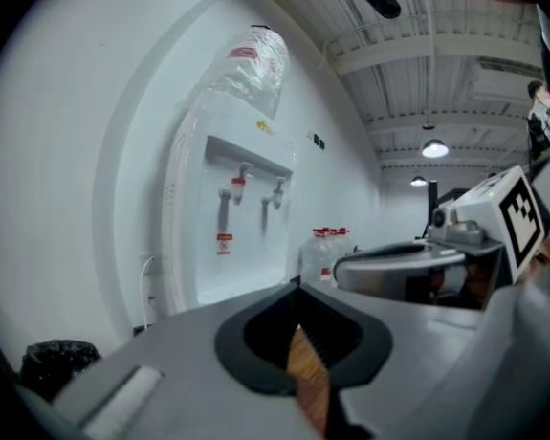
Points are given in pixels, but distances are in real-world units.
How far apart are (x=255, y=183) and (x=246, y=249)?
15.3 centimetres

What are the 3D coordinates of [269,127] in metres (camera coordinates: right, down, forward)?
(-0.016, -0.213, 0.296)

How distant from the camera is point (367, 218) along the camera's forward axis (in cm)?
256.3

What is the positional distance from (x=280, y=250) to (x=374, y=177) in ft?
12.28

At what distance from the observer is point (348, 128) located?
1.77 metres

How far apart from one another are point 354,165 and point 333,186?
87.9 cm

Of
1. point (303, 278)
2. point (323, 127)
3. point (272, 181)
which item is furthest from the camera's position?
point (323, 127)

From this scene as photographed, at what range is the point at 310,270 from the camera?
99.1 centimetres

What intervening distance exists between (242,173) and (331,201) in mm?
1387

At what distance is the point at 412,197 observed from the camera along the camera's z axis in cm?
308.2

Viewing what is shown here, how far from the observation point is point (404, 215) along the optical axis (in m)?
3.19

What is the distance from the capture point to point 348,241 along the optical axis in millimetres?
1245

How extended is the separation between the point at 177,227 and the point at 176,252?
3.9 cm

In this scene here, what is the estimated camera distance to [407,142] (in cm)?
241.0

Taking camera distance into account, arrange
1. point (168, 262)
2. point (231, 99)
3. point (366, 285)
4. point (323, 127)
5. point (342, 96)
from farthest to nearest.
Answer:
point (342, 96), point (323, 127), point (168, 262), point (231, 99), point (366, 285)

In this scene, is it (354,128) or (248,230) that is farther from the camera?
(354,128)

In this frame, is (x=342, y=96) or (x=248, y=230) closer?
(x=248, y=230)

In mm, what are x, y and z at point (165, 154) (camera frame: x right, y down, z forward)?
(-437, -250, 464)

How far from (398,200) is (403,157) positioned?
4.154ft

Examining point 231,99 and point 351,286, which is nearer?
point 351,286

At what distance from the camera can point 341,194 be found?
1632 millimetres

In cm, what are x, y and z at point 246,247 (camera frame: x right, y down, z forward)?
(-6.5, 6.2, 32.3)

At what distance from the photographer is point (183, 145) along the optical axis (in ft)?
0.65
